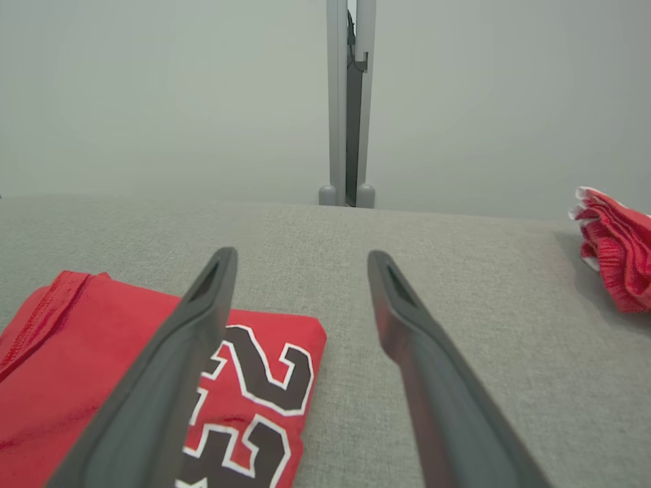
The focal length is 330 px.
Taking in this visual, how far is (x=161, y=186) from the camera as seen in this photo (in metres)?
0.808

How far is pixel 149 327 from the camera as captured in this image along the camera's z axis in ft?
0.659

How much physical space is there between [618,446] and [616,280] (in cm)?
12.8

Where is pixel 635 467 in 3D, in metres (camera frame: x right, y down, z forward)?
(0.163, 0.118, 0.173)

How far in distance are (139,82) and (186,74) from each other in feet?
0.373

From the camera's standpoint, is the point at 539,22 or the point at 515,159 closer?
the point at 539,22

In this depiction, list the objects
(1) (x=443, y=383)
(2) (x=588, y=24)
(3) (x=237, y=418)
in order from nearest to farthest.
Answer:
1. (1) (x=443, y=383)
2. (3) (x=237, y=418)
3. (2) (x=588, y=24)

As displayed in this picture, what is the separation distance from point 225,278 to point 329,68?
0.630 m

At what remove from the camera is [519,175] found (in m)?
0.687

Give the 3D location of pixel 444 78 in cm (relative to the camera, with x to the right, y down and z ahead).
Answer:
(21.6, -30.3, 60.9)

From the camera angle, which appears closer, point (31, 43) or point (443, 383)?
point (443, 383)

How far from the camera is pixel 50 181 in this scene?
33.26 inches

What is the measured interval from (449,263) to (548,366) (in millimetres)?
116

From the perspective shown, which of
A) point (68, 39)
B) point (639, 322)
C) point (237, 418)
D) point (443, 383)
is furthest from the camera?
point (68, 39)

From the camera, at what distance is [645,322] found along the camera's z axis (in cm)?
25.4

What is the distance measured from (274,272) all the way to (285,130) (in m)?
0.474

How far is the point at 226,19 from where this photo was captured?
58.8 cm

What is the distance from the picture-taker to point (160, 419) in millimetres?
57

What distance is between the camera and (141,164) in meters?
0.780

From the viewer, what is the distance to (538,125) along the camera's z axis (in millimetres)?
629

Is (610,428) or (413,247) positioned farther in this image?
(413,247)

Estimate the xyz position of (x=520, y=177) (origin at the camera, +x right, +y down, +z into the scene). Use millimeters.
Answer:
(395, -136, 690)

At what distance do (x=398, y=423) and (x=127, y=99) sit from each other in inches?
31.90
